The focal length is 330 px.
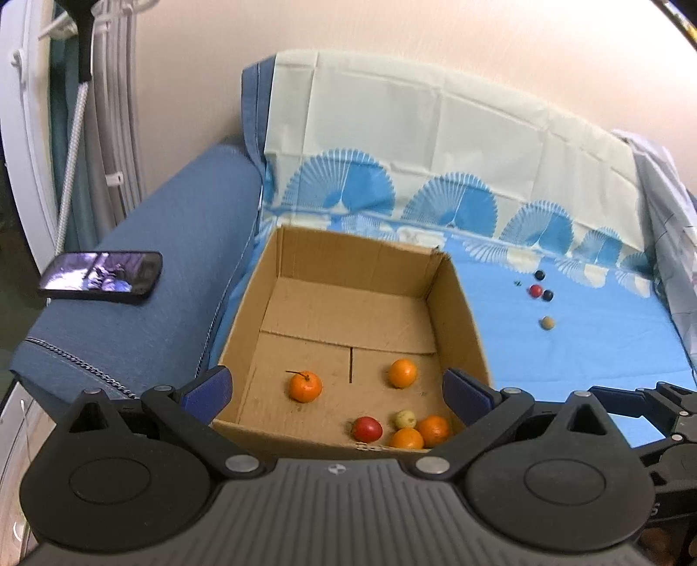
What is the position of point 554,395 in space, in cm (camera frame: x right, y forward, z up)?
(37.4, 45.1, -18.1)

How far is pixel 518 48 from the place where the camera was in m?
0.647

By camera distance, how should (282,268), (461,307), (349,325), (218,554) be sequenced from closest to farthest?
(218,554), (461,307), (349,325), (282,268)

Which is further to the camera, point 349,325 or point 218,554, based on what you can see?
point 349,325

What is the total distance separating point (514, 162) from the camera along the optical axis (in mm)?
718

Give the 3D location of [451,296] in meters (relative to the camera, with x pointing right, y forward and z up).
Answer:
(0.167, 0.464, -0.008)

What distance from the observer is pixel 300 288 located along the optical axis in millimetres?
537

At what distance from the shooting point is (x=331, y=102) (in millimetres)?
653

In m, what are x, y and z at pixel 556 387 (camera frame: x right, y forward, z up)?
(0.386, 0.463, -0.173)

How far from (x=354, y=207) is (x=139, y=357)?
62.3cm

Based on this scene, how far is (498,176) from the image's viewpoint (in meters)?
0.736

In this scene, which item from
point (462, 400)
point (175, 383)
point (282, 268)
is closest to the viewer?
point (462, 400)

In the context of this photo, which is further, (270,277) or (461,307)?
(270,277)

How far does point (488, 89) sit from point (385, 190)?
39.0cm

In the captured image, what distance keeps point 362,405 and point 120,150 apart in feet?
3.111

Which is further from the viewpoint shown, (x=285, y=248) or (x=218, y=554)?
(x=285, y=248)

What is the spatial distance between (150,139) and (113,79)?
271mm

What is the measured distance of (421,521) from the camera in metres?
0.043

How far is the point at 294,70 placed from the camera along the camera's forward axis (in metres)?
0.617

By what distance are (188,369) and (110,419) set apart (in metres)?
0.296

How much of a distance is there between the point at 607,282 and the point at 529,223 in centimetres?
34.3

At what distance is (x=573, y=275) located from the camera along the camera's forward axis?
0.756 meters

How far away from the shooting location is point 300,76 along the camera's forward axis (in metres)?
0.624
